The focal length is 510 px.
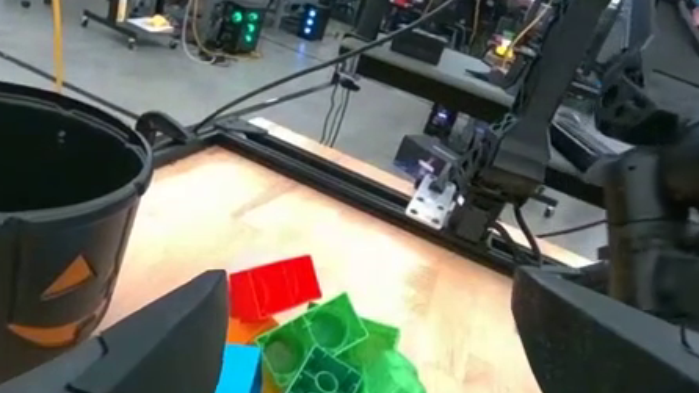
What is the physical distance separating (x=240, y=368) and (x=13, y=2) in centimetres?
492.6

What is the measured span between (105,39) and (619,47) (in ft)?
13.86

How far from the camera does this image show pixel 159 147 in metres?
0.61

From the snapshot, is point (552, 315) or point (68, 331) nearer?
point (552, 315)

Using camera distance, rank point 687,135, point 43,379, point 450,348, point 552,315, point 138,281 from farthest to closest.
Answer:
point 450,348
point 138,281
point 687,135
point 552,315
point 43,379

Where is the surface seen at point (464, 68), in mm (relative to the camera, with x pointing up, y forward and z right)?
(294, 1178, 262)

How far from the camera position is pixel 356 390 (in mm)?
264

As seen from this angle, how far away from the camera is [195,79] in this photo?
371.2cm

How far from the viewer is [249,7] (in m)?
4.57

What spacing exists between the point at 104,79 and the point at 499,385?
3.29 m

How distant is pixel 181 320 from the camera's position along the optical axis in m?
0.08

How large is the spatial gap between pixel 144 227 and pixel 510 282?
0.43 metres

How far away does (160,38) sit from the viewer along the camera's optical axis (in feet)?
13.38

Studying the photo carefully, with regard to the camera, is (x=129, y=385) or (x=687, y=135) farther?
(x=687, y=135)

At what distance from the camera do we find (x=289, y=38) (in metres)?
5.41

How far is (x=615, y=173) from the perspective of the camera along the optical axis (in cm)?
36.5

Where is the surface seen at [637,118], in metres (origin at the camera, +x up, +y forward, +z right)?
(0.054, 0.359, 0.197)

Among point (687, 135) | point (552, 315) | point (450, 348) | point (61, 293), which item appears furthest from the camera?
point (450, 348)

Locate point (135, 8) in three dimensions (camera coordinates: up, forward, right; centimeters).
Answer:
(162.1, 425.3, -184.6)

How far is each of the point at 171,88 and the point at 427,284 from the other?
10.550 ft

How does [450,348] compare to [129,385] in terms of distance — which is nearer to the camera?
[129,385]

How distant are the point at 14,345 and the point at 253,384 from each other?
0.13 m

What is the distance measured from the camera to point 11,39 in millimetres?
3215
